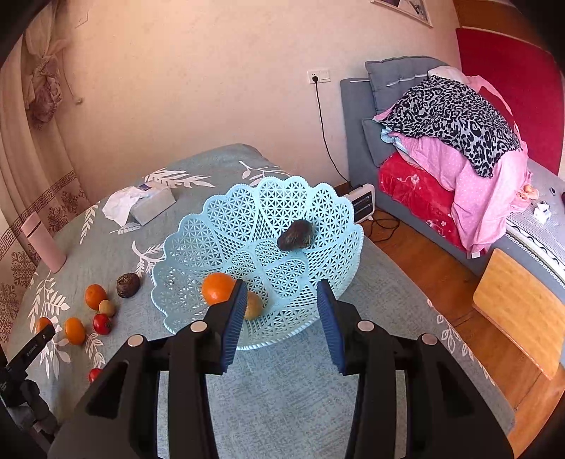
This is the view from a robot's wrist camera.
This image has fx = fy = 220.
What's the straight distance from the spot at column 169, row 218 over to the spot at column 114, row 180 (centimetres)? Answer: 91.0cm
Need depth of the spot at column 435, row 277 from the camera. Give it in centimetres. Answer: 90.8cm
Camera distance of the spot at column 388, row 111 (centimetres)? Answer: 110.8cm
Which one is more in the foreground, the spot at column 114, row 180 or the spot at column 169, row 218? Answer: the spot at column 169, row 218
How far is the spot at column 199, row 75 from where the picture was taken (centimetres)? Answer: 84.6cm
